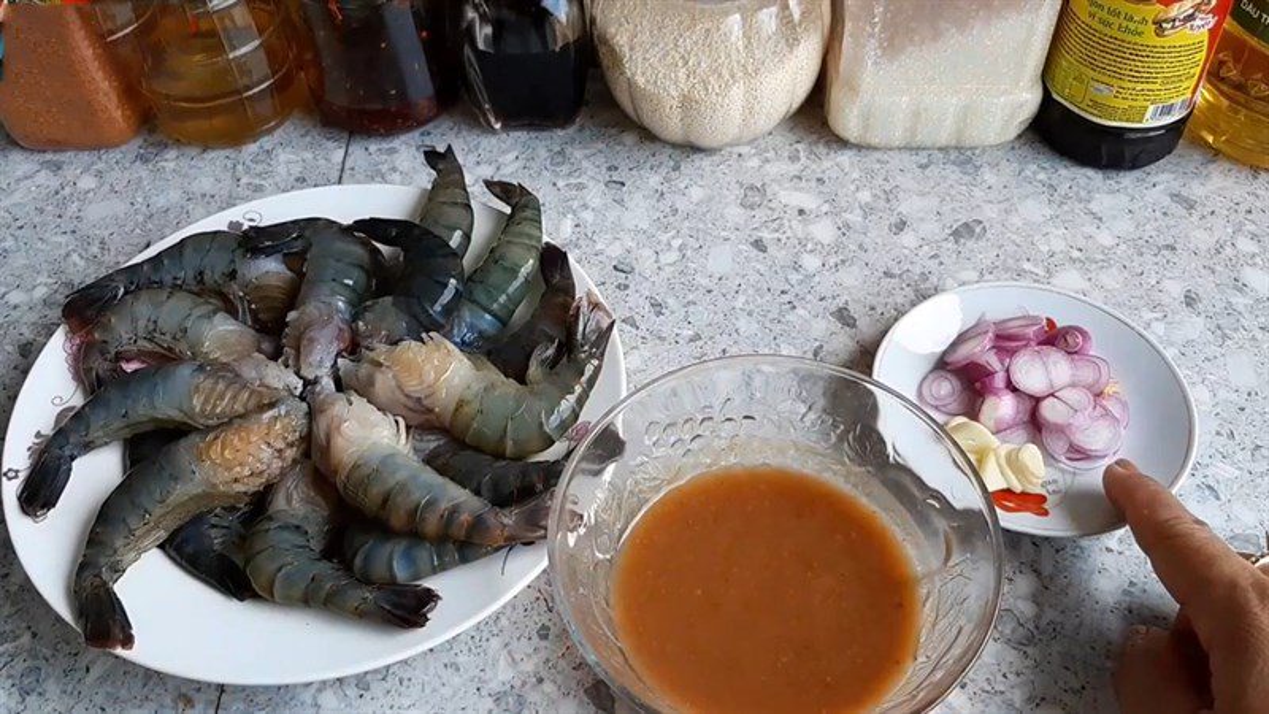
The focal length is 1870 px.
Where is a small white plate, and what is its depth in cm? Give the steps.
Location: (1111, 340)
Endpoints: (917, 305), (1187, 467)
Span in the image = √((1187 − 917)² + (467 − 305)²) = 315 px
Actual span ≈ 12.6 cm
Distance = focal length × actual span / span in the image = 1870 × 12.6 / 315 = 74.8 cm
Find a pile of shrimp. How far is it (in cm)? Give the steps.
Location: (327, 406)
Endpoints: (18, 497), (608, 316)
Span in the image = √((608 − 18)² + (497 − 316)²) = 617 px
Actual span ≈ 23.6 cm
Distance = focal length × actual span / span in the image = 1870 × 23.6 / 617 = 71.5 cm
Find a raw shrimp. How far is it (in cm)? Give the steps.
Location: (138, 416)
Endpoints: (18, 492), (284, 384)
Span in the image = √((284 − 18)² + (492 − 384)²) = 287 px
Actual span ≈ 11.0 cm
Distance = focal length × actual span / span in the image = 1870 × 11.0 / 287 = 71.7 cm
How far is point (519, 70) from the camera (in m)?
0.84
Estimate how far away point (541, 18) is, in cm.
81.6
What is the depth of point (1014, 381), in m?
0.74
